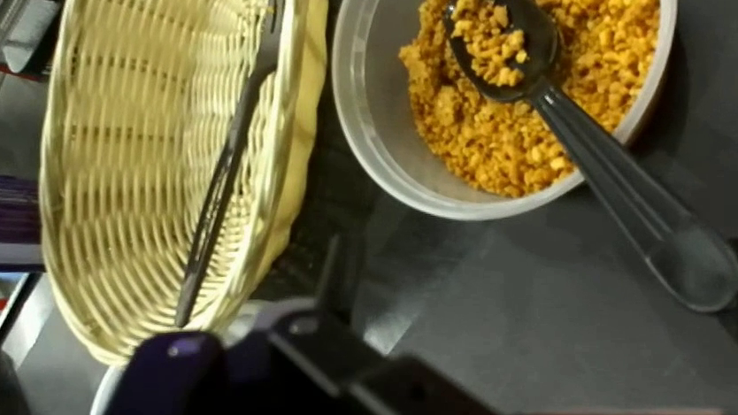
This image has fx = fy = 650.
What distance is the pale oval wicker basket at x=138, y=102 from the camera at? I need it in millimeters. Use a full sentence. From the viewpoint of this photo, the pale oval wicker basket at x=138, y=102 is 339 millimeters away.
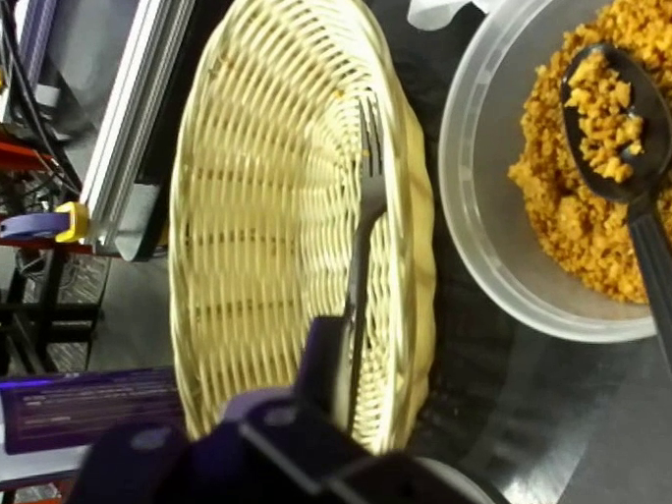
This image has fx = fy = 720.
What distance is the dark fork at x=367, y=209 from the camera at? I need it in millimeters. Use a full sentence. From the viewpoint of this photo, the dark fork at x=367, y=209 is 315 millimeters away.
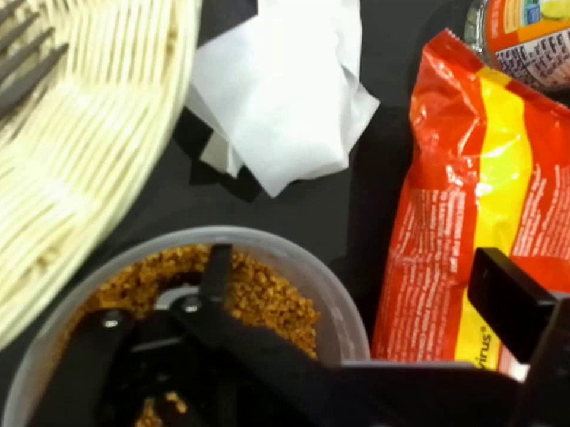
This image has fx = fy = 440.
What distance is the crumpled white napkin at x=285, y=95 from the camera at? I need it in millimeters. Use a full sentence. From the viewpoint of this photo, the crumpled white napkin at x=285, y=95 is 164 millimeters away.
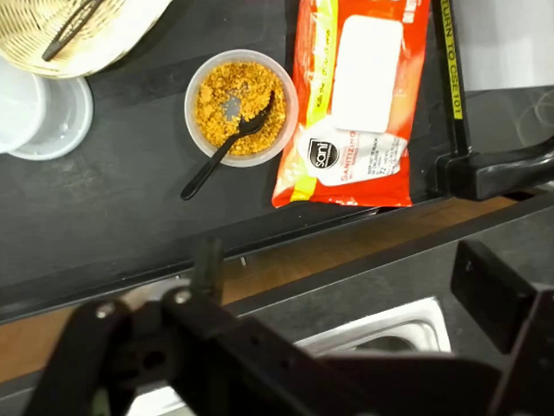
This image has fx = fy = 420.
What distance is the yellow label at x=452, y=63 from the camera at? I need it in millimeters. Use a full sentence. From the viewpoint of this photo, the yellow label at x=452, y=63 is 501 millimeters away.
